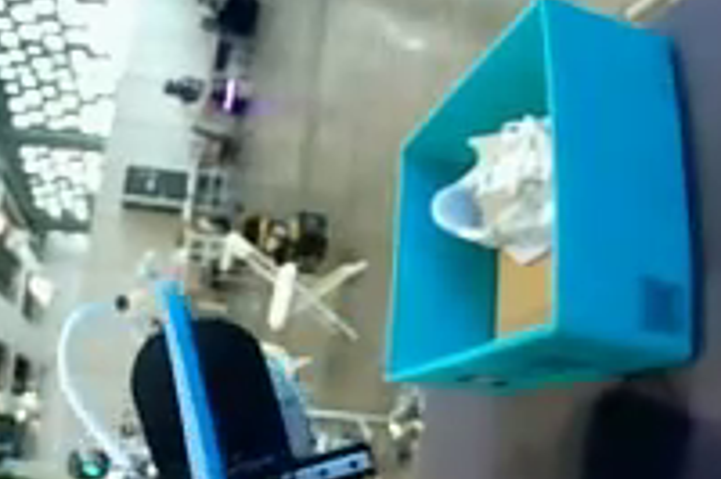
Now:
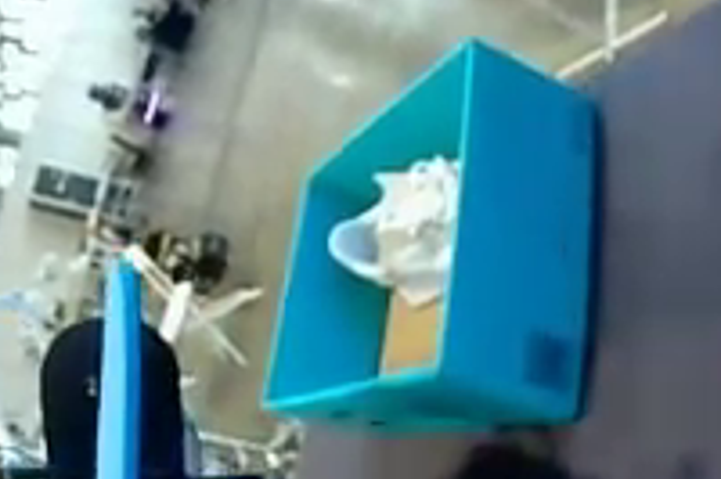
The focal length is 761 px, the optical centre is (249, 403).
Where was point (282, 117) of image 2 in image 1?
[361, 87]
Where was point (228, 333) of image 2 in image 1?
[337, 308]
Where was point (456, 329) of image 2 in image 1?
[567, 283]
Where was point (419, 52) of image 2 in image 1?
[487, 7]
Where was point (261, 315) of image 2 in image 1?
[369, 287]
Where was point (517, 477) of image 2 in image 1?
[644, 424]
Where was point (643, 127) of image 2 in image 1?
out of view
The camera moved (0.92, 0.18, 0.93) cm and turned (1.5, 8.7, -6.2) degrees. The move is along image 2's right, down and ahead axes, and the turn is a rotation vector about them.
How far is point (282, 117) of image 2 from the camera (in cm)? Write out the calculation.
In image 1: (361, 87)
Lens distortion: too large to triangulate
Depth by eye ≈ 461.7 cm
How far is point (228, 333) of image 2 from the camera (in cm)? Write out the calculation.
In image 1: (337, 308)
Lens distortion: small
Without the rotation = (337, 308) rotated by (-1.5, -8.7, 6.2) degrees = (230, 332)
Parallax in x = 230 - 228 = 2 px, too small to triangulate
Depth by eye ≈ 456.7 cm
